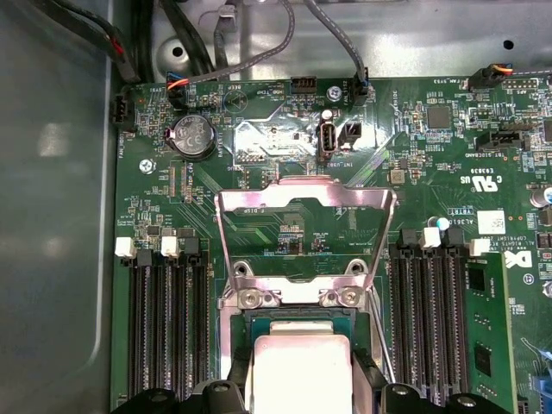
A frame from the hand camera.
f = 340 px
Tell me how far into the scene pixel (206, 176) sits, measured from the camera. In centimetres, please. 16.9
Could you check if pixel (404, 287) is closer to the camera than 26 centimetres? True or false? True
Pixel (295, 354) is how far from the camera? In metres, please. 0.143
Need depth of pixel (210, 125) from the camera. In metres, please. 0.165
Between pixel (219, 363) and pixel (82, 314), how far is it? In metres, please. 0.064
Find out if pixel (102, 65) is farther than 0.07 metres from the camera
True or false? True
